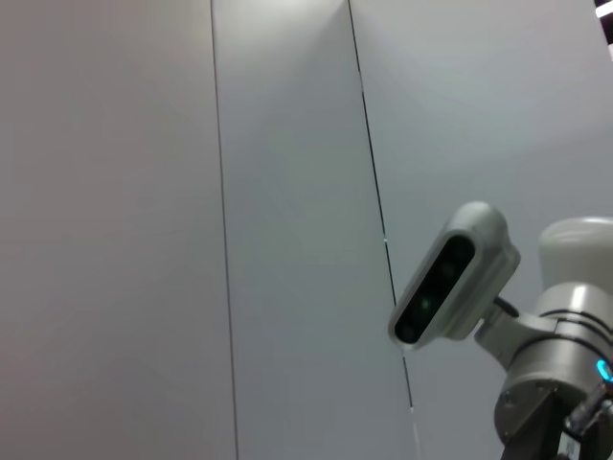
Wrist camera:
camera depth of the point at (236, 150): 72.0 centimetres
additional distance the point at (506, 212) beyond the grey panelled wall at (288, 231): 11.7 centimetres
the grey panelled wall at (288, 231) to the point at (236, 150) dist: 12.8 centimetres
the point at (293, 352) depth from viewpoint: 70.9 centimetres
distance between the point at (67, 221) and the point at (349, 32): 76.9 centimetres
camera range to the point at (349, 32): 110.6 centimetres
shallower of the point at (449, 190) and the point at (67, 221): The point at (67, 221)
